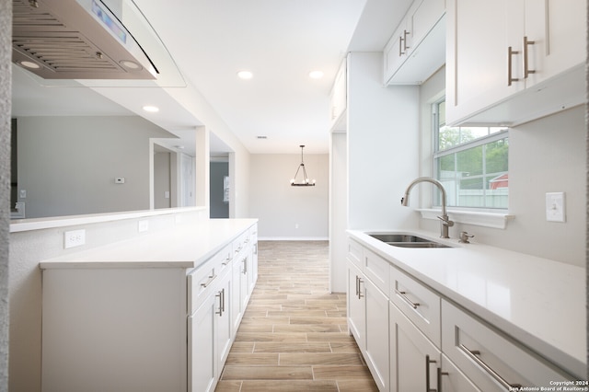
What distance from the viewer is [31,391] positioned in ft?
3.79

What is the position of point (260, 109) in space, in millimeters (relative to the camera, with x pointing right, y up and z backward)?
(-493, 1277, -3980)

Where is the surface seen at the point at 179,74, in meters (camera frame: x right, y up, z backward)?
(-0.86, 0.91, -2.04)

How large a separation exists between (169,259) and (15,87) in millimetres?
2989

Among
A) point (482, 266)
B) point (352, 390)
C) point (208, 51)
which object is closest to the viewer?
point (482, 266)

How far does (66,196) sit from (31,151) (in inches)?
29.1

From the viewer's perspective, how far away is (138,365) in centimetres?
117

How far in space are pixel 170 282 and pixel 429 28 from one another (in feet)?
6.24

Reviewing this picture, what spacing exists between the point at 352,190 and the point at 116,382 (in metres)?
1.87

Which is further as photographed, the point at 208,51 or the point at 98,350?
the point at 208,51

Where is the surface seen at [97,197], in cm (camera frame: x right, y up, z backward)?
(-302, -2, -414)

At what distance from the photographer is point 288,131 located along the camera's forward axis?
5.33 metres

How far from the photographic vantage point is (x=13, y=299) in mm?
1061

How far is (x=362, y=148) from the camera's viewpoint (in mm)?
2264

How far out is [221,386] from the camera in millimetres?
1688

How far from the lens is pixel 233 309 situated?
84.1 inches

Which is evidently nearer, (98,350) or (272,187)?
(98,350)

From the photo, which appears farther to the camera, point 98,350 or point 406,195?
point 406,195

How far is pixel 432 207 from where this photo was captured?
225 centimetres

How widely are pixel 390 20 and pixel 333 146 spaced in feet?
5.13

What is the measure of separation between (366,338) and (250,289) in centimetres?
166

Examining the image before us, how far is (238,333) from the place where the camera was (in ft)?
7.71

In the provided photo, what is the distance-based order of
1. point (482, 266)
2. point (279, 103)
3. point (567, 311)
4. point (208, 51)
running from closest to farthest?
1. point (567, 311)
2. point (482, 266)
3. point (208, 51)
4. point (279, 103)
